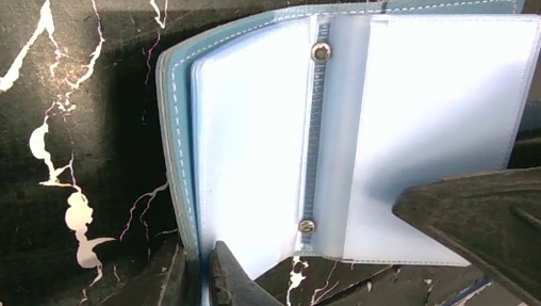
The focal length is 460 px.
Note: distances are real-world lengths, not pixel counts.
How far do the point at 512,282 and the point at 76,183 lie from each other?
0.147m

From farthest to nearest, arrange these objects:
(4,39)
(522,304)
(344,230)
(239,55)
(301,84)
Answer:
1. (522,304)
2. (344,230)
3. (301,84)
4. (239,55)
5. (4,39)

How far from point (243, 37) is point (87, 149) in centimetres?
5.4

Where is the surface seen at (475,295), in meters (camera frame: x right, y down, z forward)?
(0.160, 0.113, 0.379)

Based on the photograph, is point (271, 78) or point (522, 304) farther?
point (522, 304)

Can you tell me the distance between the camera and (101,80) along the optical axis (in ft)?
0.406

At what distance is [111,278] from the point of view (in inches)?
5.87

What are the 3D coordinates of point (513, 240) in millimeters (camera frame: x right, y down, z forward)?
(80, 29, 162)

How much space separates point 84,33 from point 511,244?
0.149 m

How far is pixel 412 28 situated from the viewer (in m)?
0.159

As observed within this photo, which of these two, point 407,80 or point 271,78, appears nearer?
point 271,78

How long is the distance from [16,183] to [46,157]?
1.1cm

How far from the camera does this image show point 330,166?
0.581 ft

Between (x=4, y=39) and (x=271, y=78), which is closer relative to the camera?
(x=4, y=39)

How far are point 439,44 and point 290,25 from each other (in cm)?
5.1

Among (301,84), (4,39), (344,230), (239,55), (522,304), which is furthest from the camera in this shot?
(522,304)

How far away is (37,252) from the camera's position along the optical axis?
12.8cm

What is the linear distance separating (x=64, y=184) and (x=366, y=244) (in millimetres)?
120

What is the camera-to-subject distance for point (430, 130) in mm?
172

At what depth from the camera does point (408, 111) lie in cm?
16.9

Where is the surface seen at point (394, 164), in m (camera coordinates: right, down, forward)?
(0.045, 0.005, 0.177)

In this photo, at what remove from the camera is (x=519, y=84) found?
0.538 ft

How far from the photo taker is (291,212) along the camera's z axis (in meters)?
0.181
